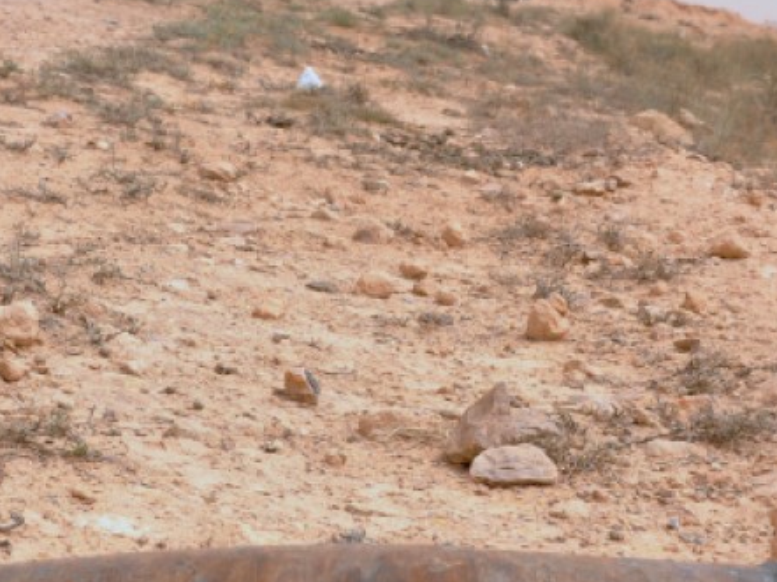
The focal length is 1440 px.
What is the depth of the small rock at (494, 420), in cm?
386.3
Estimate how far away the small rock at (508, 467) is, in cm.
368.9
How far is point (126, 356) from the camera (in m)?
4.135
